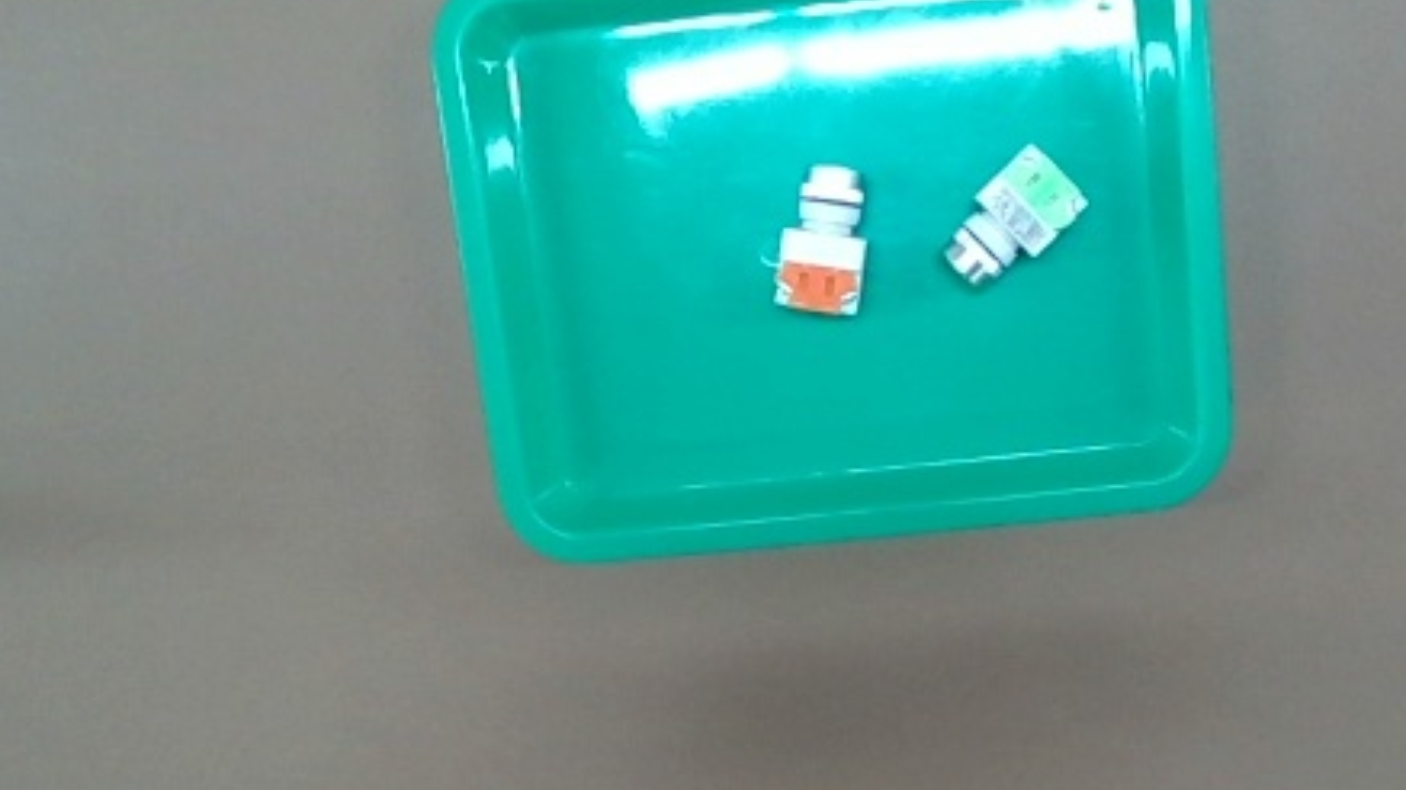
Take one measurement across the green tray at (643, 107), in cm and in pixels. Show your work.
Real span ≈ 33.1 cm
Opposite edges: (465, 278), (1218, 192)
Span in pixels = sqrt((1218 - 465)^2 + (278 - 192)^2) = 758 px
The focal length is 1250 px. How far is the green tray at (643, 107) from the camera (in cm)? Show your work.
Depth = focal length * real span / span in pixels = 1250 * 33.1 / 758 = 54.6 cm
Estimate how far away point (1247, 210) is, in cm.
56.2
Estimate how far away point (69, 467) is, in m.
0.604
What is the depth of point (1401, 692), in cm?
59.5
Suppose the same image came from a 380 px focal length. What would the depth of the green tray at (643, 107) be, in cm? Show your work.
Depth = focal length * real span / span in pixels = 380 * 33.1 / 758 = 16.6 cm
